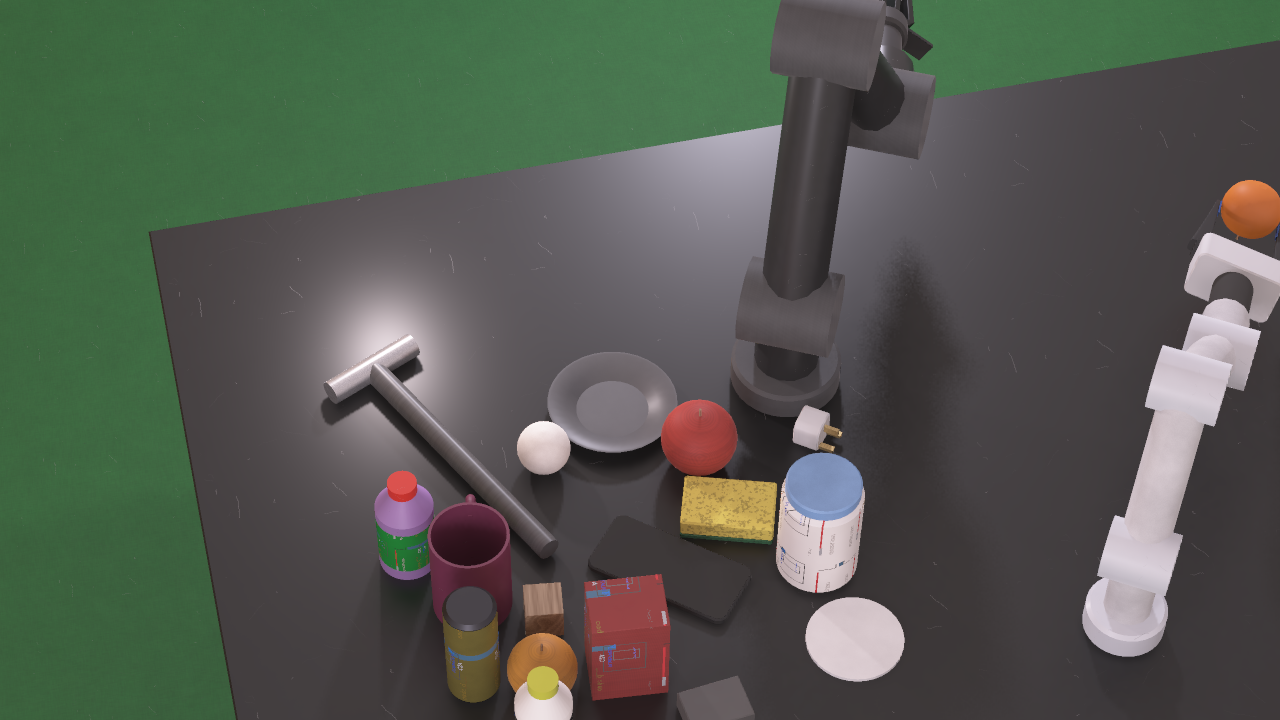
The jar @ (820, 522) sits 2.74 m from the camera.
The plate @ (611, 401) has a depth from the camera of 2.99 m.
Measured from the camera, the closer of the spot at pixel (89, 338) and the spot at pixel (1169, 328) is the spot at pixel (1169, 328).
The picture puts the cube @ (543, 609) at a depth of 2.77 m.
